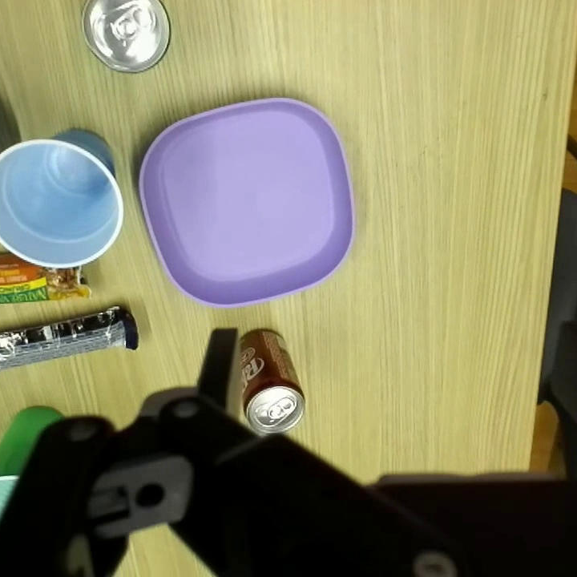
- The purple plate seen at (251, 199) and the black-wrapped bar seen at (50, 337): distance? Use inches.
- Around 9.0 in
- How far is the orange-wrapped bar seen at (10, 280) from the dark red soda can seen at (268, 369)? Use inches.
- Around 9.5 in
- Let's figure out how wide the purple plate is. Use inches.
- Around 7.4 in
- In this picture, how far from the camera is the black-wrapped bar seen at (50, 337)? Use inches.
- Around 21.8 in
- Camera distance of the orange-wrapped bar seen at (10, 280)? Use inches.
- Around 20.2 in
